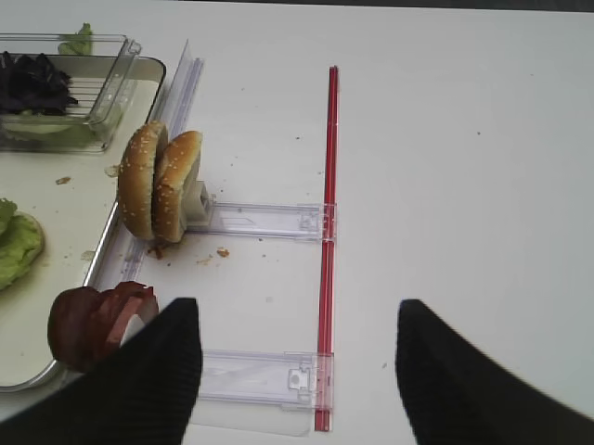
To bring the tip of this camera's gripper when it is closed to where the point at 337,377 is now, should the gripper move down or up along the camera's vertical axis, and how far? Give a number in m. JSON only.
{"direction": "down", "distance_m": 0.089}

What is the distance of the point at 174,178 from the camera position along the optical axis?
330mm

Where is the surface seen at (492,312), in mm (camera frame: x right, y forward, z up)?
(151, 357, -82)

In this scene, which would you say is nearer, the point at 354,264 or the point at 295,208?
the point at 354,264

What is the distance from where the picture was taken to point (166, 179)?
1.082 feet

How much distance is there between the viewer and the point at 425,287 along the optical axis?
370mm

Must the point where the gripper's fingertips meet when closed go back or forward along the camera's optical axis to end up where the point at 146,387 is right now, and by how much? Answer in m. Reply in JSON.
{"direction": "back", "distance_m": 0.037}

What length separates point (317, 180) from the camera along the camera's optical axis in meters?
0.44

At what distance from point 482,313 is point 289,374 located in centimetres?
15.7

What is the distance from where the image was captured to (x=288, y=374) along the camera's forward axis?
0.33 m

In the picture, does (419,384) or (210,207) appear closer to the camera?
(419,384)

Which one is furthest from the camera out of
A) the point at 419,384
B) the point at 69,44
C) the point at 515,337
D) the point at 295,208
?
the point at 69,44

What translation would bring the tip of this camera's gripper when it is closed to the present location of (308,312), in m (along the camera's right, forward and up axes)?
(0.007, 0.238, -0.049)

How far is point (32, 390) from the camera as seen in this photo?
1.054ft

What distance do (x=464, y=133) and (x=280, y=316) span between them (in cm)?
27.6

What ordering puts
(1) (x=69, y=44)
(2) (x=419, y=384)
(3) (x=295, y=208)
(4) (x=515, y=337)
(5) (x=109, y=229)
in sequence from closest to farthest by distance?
1. (2) (x=419, y=384)
2. (4) (x=515, y=337)
3. (5) (x=109, y=229)
4. (3) (x=295, y=208)
5. (1) (x=69, y=44)

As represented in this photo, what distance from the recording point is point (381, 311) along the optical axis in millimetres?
357

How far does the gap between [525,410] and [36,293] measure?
1.267 feet

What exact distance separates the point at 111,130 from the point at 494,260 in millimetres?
384

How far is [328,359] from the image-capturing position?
33.5 centimetres

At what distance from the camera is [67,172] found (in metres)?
0.44

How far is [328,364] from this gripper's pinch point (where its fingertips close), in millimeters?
229

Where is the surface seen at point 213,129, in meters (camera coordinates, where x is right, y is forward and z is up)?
(-0.091, 0.480, 0.084)

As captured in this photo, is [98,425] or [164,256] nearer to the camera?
[98,425]

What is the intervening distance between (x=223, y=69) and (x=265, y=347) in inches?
13.53

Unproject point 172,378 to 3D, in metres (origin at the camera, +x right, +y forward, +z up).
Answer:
(-0.027, 0.096, -0.036)

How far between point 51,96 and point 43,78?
0.085 feet
